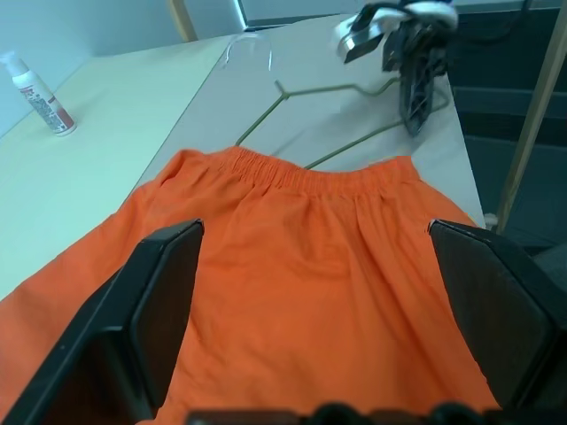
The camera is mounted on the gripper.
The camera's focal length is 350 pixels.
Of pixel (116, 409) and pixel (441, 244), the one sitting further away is pixel (441, 244).
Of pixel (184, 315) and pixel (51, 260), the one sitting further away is pixel (51, 260).
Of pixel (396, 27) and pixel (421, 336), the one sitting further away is pixel (396, 27).
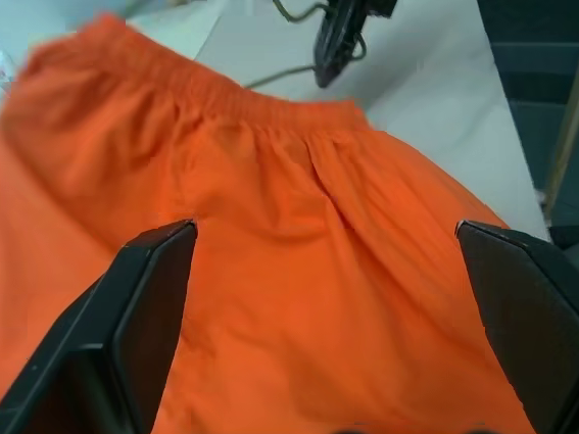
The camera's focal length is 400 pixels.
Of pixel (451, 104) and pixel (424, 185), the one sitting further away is pixel (451, 104).
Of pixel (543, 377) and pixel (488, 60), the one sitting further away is pixel (488, 60).
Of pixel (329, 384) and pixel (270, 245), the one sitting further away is pixel (270, 245).
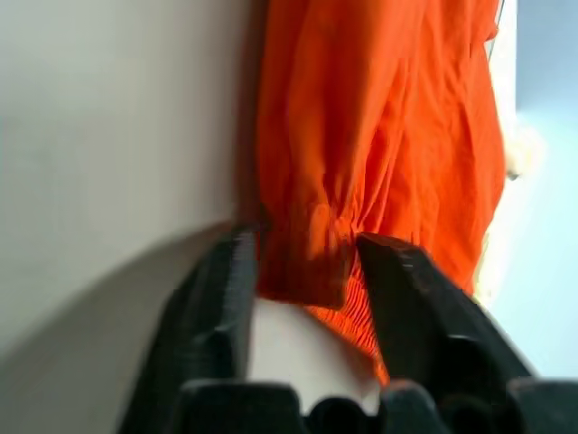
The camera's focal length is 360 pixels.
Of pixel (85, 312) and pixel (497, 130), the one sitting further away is pixel (497, 130).
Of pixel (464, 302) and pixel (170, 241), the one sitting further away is pixel (170, 241).
